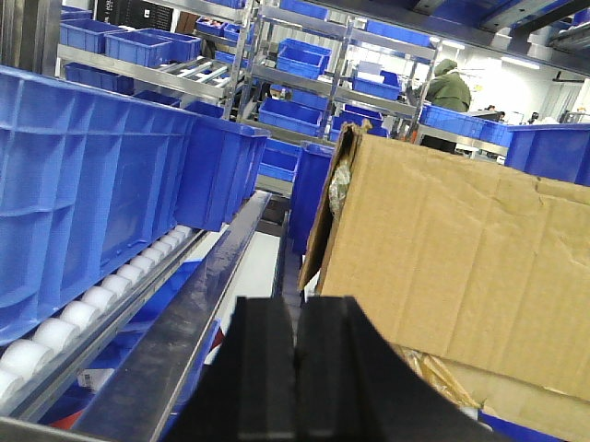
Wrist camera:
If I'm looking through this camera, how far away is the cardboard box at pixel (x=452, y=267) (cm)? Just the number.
35.0
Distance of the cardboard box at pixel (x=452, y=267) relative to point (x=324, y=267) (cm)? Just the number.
9.9
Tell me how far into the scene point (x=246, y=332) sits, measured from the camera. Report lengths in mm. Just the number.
97
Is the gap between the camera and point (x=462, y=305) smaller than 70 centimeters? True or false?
True.
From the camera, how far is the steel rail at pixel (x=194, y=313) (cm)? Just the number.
35.2
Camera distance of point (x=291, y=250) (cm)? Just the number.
68.8
